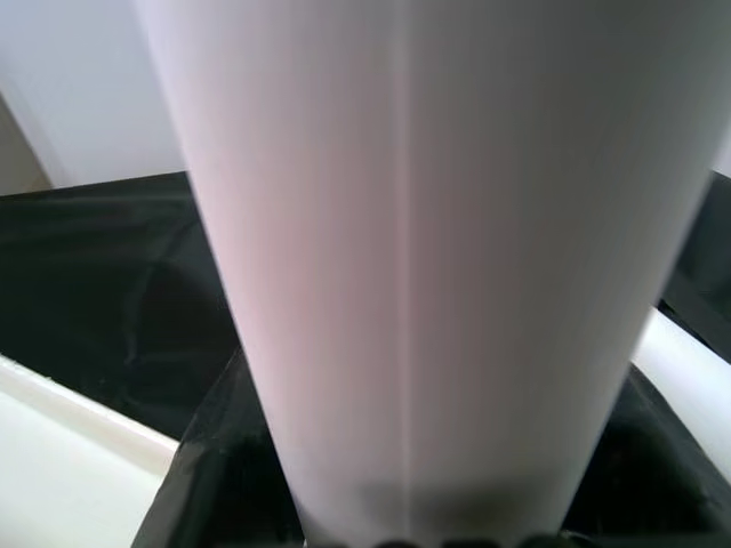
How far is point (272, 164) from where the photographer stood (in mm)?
47

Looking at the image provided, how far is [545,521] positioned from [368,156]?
0.06m

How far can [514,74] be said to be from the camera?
40mm

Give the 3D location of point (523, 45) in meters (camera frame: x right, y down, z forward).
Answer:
(0.013, -0.019, 0.039)

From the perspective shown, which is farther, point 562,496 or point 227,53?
point 562,496

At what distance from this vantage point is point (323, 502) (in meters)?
0.06

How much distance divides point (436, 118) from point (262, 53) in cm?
1.7

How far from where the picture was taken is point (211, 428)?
0.199 ft

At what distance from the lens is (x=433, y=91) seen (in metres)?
0.04

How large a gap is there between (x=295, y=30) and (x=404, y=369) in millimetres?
37

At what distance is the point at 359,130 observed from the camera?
0.04m

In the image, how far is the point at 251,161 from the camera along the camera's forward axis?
4.7 cm

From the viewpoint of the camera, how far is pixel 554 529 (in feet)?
0.22

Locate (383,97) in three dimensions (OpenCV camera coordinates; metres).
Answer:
(0.002, -0.015, 0.042)

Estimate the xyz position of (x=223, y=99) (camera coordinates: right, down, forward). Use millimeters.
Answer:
(-14, -16, 45)

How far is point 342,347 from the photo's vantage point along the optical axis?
0.06 meters

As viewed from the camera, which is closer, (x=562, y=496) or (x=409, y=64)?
(x=409, y=64)

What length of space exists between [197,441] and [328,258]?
3.1 cm

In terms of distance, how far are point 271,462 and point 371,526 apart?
0.051 ft
